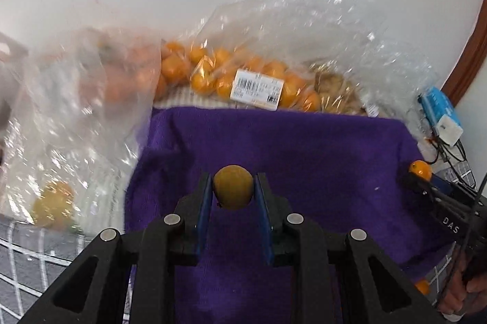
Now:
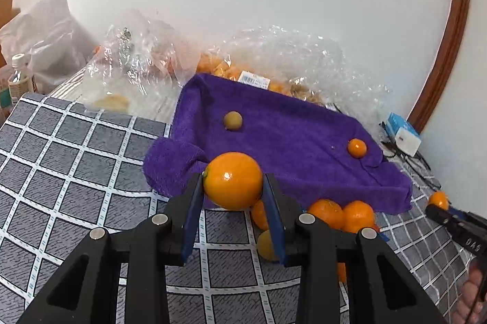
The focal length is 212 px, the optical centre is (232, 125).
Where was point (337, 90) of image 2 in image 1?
[376, 75]
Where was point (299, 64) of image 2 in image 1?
[324, 41]
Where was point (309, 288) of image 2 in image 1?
on the gripper
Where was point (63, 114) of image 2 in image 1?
[9, 248]
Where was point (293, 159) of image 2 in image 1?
hidden
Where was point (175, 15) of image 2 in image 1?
out of view
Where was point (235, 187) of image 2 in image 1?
moved
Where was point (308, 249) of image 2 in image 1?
on the gripper
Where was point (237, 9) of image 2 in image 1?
out of view
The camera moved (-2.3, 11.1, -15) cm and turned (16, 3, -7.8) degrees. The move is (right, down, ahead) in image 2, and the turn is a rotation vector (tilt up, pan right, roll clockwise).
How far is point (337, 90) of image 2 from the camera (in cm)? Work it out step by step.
In image 1: (376, 75)
Lens distortion: too large to triangulate
Depth by eye ~ 44.1 cm
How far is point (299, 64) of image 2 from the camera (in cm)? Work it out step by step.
In image 1: (324, 41)
Lens distortion: too large to triangulate
Depth by eye ~ 44.4 cm
